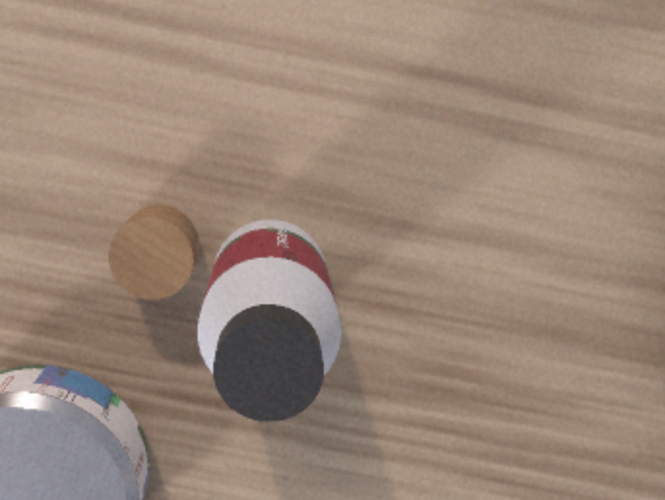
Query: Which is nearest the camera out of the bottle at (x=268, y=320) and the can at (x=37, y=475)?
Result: The bottle
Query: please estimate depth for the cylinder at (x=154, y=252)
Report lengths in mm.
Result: 267 millimeters
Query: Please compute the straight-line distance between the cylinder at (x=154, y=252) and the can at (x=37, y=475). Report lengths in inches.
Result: 3.8 inches
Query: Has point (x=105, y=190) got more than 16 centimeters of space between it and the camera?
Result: Yep
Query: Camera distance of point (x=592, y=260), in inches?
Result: 12.0 inches
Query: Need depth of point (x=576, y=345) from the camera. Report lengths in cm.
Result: 31.2 centimeters
